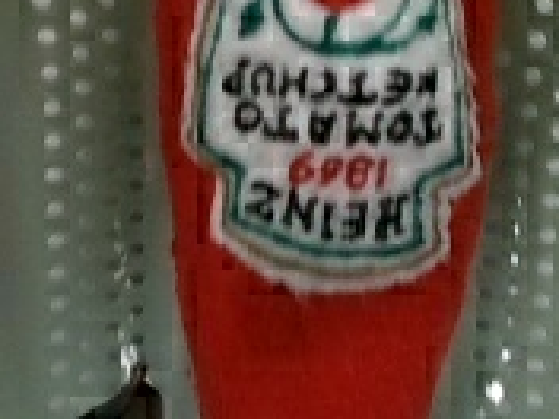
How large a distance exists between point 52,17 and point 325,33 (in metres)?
0.066

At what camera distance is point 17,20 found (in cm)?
20.5

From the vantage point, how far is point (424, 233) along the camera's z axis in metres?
0.180

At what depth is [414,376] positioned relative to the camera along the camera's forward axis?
7.39 inches

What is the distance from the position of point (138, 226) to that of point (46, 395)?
0.042 meters

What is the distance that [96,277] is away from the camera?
0.211m

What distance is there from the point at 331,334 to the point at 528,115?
2.72 inches

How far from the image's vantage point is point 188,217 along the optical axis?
0.588 ft

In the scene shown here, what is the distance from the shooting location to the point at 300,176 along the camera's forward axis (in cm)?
17.5

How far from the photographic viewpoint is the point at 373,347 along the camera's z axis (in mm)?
185

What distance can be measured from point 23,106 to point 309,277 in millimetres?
74

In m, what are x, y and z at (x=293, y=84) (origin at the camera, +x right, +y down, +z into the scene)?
(0.002, -0.022, 0.172)

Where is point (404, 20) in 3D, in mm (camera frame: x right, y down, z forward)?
(21, -32, 171)

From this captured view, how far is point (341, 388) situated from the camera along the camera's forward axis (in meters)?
0.185

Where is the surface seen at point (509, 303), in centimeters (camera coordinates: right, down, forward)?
(5.0, 2.1, 21.9)

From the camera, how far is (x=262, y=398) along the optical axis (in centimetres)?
18.5

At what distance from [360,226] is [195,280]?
32 millimetres

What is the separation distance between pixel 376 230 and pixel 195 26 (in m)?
0.048
